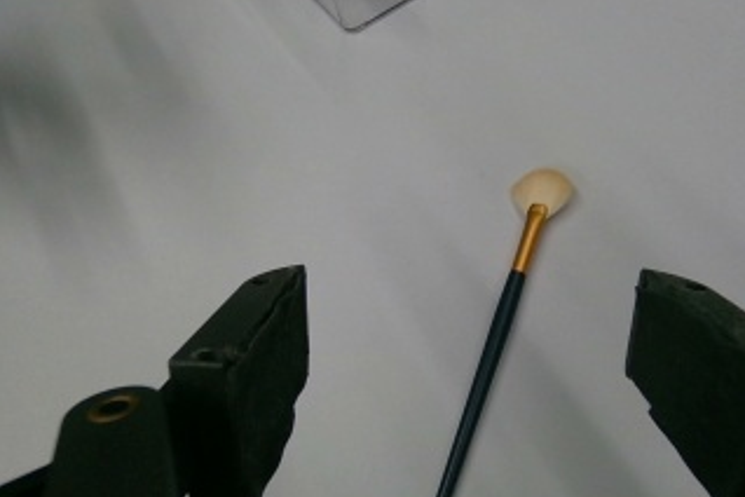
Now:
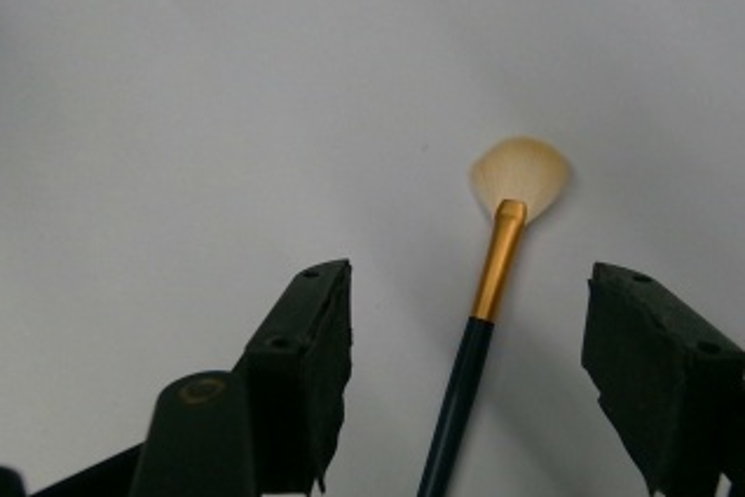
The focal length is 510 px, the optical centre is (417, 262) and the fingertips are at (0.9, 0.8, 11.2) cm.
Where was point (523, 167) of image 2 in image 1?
[545, 185]
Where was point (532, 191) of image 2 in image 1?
[550, 198]
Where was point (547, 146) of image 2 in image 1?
[560, 173]
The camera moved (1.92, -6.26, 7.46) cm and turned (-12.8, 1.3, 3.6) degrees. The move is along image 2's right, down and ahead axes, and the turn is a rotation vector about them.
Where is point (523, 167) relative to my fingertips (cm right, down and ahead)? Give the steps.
In image 1: (545, 185)
Lens distortion: small
Without the rotation = (545, 185) rotated by (12.8, -1.3, -3.6) degrees = (531, 55)
Parallax in y = 55 - 167 = -112 px
Pixels from centre = 55 - 262 = -207 px
Depth = (focal length * move down - pixels from centre * move ahead) / parallax = (510 * (-6.26) - (-207) * 7.46) / (-112) = (-3192.6 - (-1544.22)) / (-112) = -1648.38 / (-112) = 14.7 cm
Right of the camera = (x - centre x) * depth / focal length = (523 - 417) * 14.7 / 510 = 3.1 cm
Down from the camera = (y - centre y) * depth / focal length = (167 - 262) * 14.7 / 510 = -2.7 cm
Offset = (right, down, depth) - fingertips = (3.1, -2.7, 14.7) - (0.9, 0.8, 11.2) = (2.2, -3.5, 3.5) cm
Is that point where the fingertips would close? no
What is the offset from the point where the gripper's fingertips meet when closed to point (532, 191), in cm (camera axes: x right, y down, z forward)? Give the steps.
In image 1: (550, 198)
Lens distortion: small
Without the rotation = (550, 198) rotated by (12.8, -1.3, -3.6) degrees = (537, 69)
Parallax in y = 69 - 191 = -122 px
Pixels from centre = 69 - 262 = -193 px
Depth = (focal length * move down - pixels from centre * move ahead) / parallax = (510 * (-6.26) - (-193) * 7.46) / (-122) = (-3192.6 - (-1439.78)) / (-122) = -1752.82 / (-122) = 14.4 cm
Right of the camera = (x - centre x) * depth / focal length = (532 - 417) * 14.4 / 510 = 3.2 cm
Down from the camera = (y - centre y) * depth / focal length = (191 - 262) * 14.4 / 510 = -2.0 cm
Offset = (right, down, depth) - fingertips = (3.2, -2.0, 14.4) - (0.9, 0.8, 11.2) = (2.3, -2.8, 3.2) cm
Is that point where the fingertips would close? no
